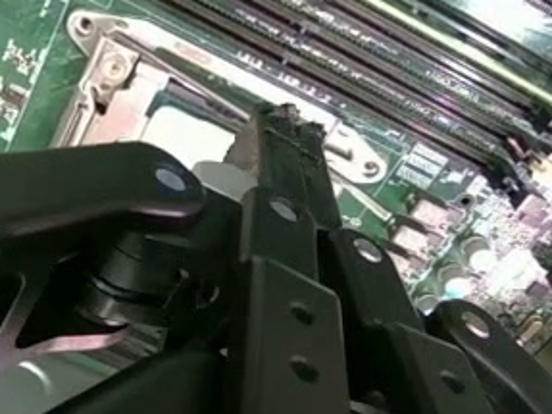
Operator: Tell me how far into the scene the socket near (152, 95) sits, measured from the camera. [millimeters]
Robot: Somewhere near 213 millimeters.
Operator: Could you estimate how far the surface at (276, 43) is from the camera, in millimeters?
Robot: About 211 millimeters.
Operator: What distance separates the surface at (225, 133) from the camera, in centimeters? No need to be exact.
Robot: The camera is 22 centimeters from the surface at (225, 133).
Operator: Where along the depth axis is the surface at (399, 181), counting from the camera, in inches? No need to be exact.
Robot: Roughly 9 inches.
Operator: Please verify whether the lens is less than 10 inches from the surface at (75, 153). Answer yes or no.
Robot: yes
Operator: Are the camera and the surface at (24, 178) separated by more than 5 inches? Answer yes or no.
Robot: no
